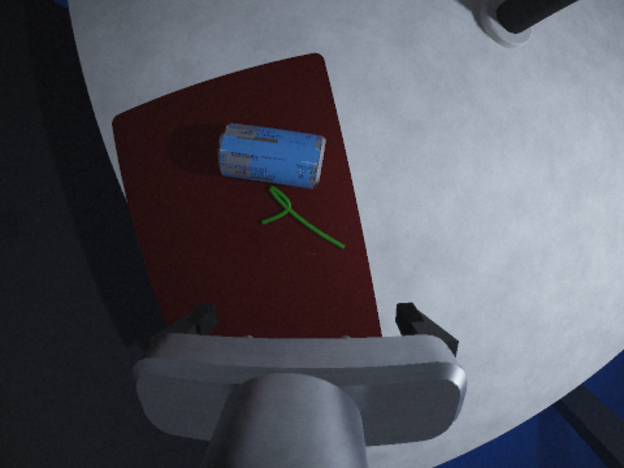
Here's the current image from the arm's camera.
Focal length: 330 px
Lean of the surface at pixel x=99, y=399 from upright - 0°
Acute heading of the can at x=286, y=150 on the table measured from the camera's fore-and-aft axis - 83°
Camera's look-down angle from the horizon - 79°
